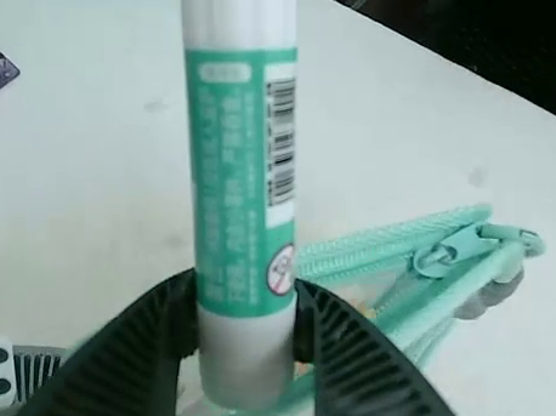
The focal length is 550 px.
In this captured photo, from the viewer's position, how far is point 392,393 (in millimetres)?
92

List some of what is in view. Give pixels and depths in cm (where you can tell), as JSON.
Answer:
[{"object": "slider", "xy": [478, 241]}, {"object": "glue stick", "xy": [238, 178], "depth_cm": 10.8}, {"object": "pouch", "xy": [406, 262]}]

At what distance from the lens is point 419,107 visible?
0.45 m

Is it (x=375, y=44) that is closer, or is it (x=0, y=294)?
(x=0, y=294)

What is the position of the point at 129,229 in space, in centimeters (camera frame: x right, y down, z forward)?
(-10.1, 1.5, 37.1)

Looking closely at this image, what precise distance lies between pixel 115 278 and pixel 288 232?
0.26 meters

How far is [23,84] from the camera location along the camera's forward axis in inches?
17.34

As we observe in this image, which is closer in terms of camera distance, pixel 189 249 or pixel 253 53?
pixel 253 53

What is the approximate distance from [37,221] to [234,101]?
12.25 inches

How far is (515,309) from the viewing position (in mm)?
349

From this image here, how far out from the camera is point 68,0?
50.3cm

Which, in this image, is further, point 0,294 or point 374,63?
point 374,63

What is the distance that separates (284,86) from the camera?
10.6 centimetres

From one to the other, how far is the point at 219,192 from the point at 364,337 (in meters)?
0.04

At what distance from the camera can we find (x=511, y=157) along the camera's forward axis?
42.0 centimetres

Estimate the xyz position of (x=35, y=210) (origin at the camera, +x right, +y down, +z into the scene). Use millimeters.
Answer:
(-167, 2, 376)

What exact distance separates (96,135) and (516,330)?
32.3cm

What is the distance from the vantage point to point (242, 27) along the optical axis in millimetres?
98
